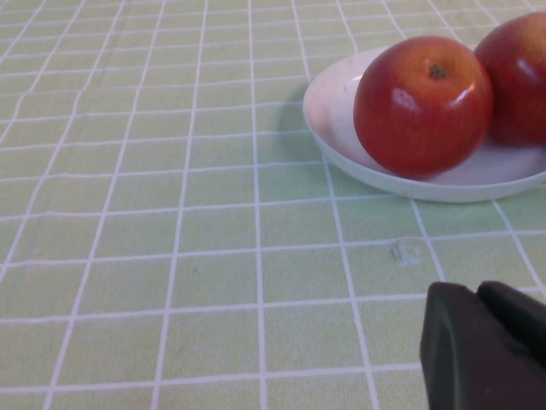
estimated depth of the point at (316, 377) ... 23.5 cm
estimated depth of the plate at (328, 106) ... 39.7 cm
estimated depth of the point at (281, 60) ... 47.0 cm
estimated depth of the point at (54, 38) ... 52.9 cm
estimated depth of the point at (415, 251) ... 28.8 cm
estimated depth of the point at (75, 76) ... 46.6 cm
